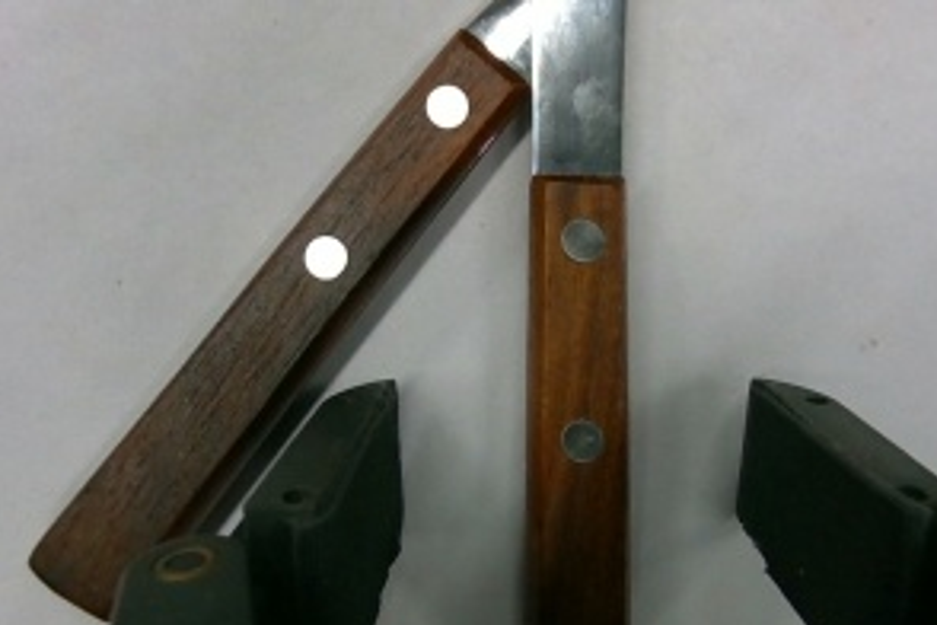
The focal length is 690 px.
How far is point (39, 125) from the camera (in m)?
0.102
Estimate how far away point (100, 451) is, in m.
0.104
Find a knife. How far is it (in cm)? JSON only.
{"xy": [578, 199], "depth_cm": 9.7}
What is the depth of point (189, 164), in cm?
10.3
